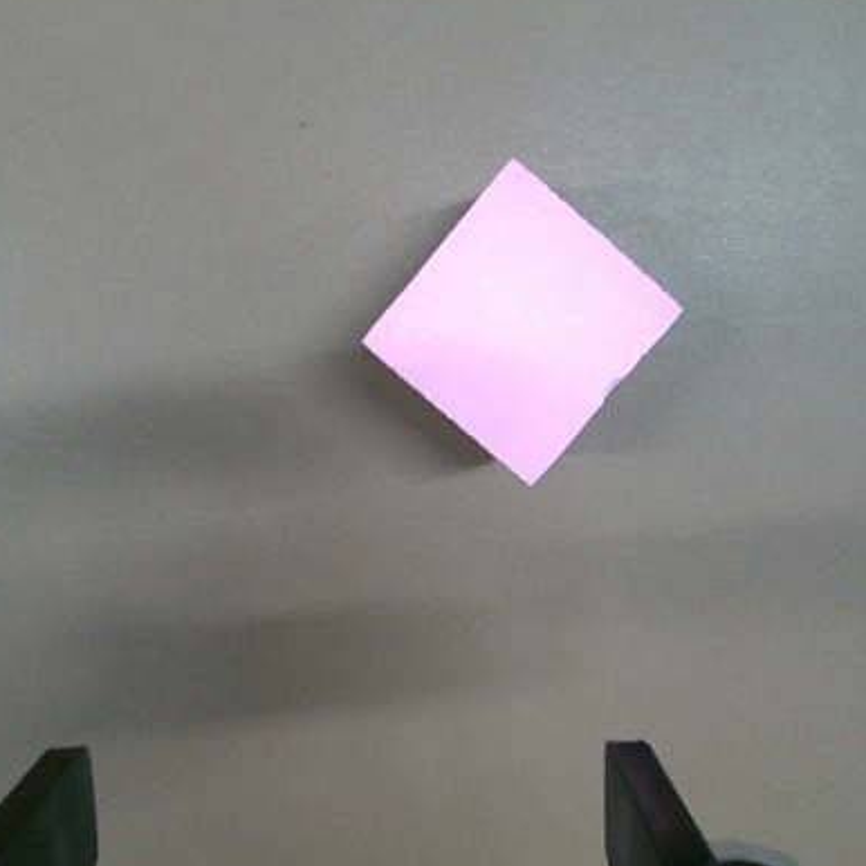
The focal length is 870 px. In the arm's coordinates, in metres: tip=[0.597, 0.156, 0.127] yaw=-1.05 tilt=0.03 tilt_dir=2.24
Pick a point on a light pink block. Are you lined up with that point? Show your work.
Light pink block: at (526, 317)
Going straight down, the gripper lands at: (387, 567)
Error right in the image ~ 0.041 m
Error up in the image ~ 0.081 m
Image right, in the arm's axes = (cos(yaw), sin(yaw)) = (cos(-1.05), sin(-1.05)) = (0.498, -0.867)
Image up, in the arm's axes = (-sin(yaw), cos(yaw)) = (0.867, 0.498)
Move = error right * image right + error up * image up = 0.041 * (0.498, -0.867) + 0.081 * (0.867, 0.498) = (0.091, 0.005) m
Goal = tip + move = (0.597, 0.156) + (0.091, 0.005) = (0.688, 0.161) m
Length of the move = sqrt(0.091**2 + 0.005**2) = 0.091 m
Lined up (within 0.02 m)? 0.091 >= 0.02, so no
